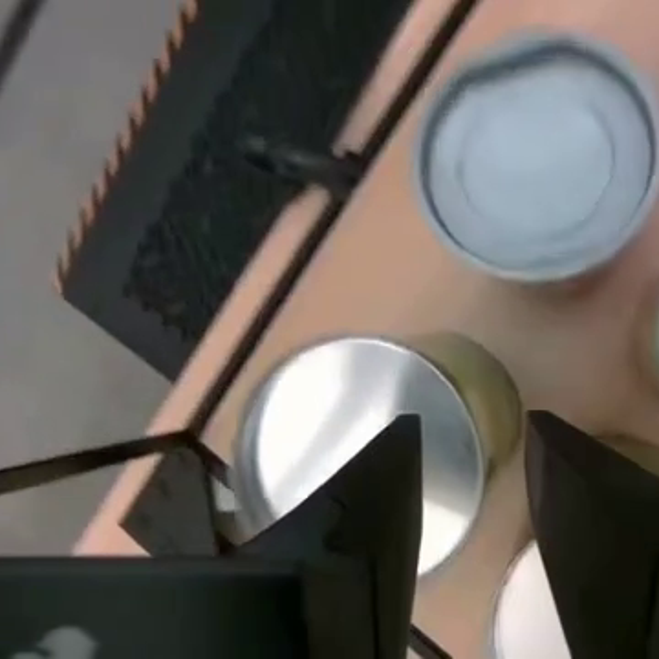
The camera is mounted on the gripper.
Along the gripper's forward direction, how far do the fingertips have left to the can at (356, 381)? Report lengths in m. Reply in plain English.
Measured along the approach axis, the fingertips are short of the can at (356, 381) by 0.030m.

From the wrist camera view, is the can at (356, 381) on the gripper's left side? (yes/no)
yes

